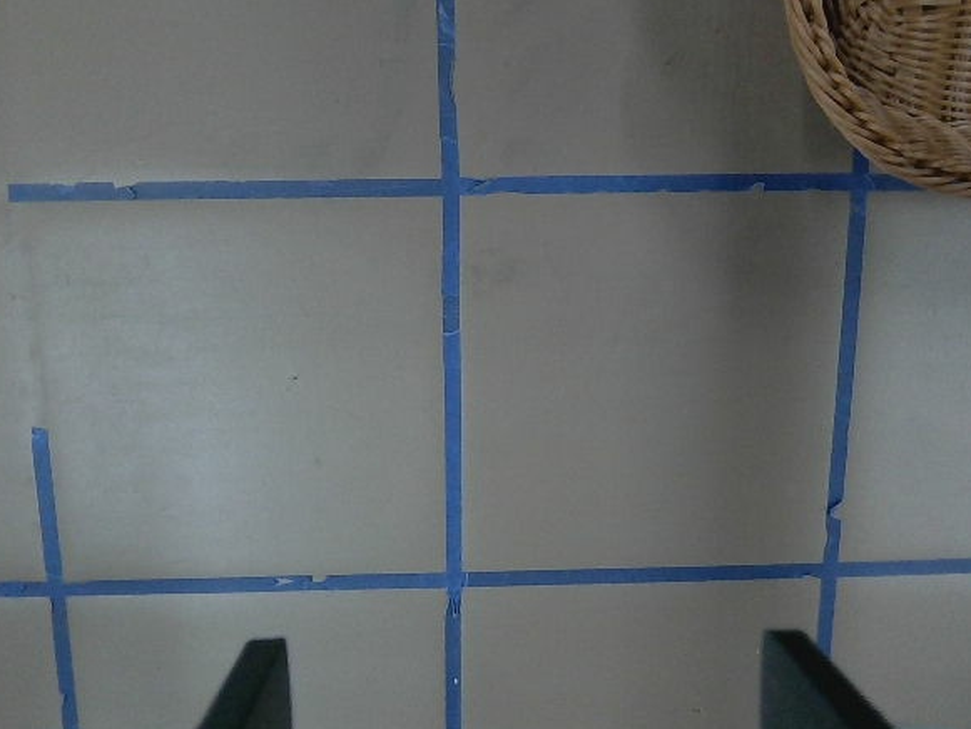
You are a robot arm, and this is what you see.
- How far are the fingers' ends from the wicker basket at (891, 45) in centimeters? Reply in plain English.
- Close to 41.8 cm.
